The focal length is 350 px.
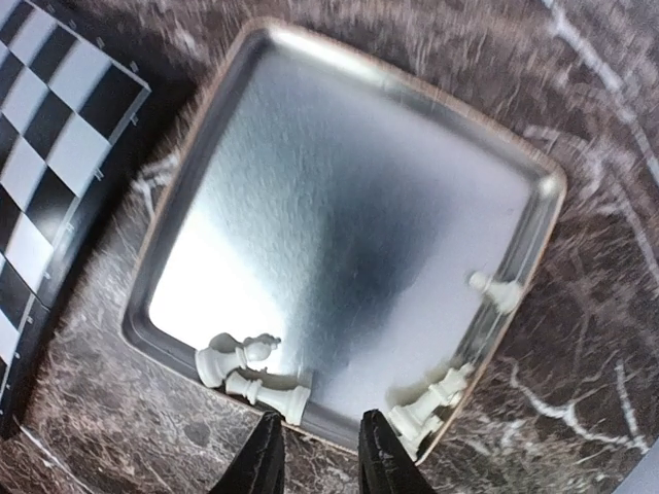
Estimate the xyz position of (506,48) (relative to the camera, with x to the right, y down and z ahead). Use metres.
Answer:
(0.098, -0.105, 0.149)

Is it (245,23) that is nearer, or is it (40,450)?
(245,23)

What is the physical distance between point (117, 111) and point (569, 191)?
0.760 feet

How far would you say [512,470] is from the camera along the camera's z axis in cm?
16.5

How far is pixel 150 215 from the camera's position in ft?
0.529

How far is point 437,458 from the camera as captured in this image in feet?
0.543

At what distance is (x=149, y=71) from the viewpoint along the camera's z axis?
0.460 feet

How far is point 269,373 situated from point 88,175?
13.2 cm

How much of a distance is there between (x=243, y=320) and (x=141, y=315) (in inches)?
2.16

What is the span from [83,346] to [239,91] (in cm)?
16.5

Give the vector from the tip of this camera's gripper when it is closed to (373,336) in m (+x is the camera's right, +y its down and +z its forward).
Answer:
(0.025, -0.010, 0.068)

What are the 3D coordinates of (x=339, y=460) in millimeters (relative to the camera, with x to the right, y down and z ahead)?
(10, 115, 167)

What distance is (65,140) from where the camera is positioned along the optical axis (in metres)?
0.143

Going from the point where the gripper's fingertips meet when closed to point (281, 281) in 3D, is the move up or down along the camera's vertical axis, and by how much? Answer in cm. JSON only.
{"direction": "up", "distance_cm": 3.6}

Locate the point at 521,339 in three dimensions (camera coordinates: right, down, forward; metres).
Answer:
(0.105, 0.048, 0.159)

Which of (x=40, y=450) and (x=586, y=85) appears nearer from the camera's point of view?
(x=586, y=85)

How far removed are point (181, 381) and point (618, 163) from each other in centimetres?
27.4

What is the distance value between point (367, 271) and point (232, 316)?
67mm

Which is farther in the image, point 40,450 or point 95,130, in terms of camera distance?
point 40,450

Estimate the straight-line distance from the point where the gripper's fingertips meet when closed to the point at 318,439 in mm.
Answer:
88

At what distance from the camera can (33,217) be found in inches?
5.78

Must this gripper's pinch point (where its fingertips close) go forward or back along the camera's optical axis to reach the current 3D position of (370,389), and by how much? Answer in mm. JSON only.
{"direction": "forward", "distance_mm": 70}

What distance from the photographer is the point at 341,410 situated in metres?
0.164

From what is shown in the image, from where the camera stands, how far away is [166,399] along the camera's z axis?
6.61 inches

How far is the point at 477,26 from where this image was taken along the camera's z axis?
0.487ft
